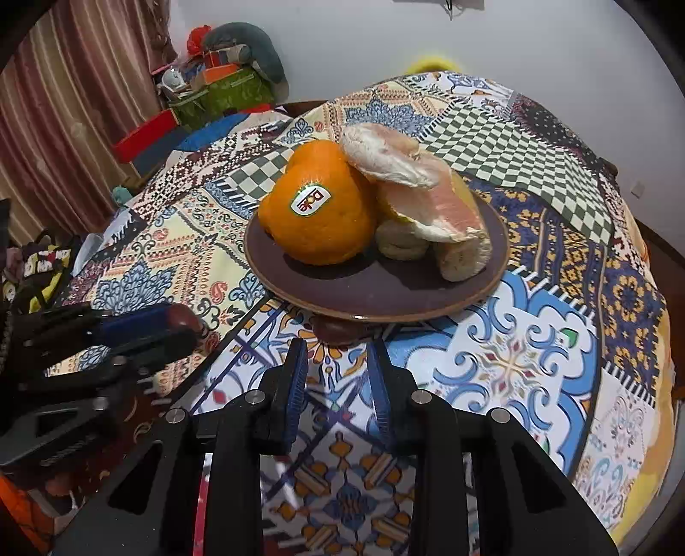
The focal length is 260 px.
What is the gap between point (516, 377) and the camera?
108mm

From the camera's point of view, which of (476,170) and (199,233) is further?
(476,170)

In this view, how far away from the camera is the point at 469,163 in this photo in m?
0.25

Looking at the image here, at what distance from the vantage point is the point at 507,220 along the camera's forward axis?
0.616 feet

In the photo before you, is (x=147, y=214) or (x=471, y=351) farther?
(x=147, y=214)

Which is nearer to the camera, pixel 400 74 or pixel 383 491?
pixel 383 491

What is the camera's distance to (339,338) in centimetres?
14.4

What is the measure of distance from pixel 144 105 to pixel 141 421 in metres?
1.85

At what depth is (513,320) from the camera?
4.99 inches

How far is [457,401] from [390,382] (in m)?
0.05

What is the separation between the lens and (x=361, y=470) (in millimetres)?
99

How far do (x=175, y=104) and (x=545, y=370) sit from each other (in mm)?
1909

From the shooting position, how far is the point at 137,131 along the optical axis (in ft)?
2.21

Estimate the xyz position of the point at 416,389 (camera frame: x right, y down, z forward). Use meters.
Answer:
(0.028, 0.037, 0.084)

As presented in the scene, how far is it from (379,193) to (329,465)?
5.47 inches

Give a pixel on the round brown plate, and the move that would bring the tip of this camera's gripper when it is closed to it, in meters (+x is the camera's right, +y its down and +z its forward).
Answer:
(376, 295), offset (0.022, -0.030, 0.019)

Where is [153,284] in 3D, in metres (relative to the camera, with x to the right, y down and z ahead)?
(-0.153, 0.001, 0.186)

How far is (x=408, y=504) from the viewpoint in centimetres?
8.5
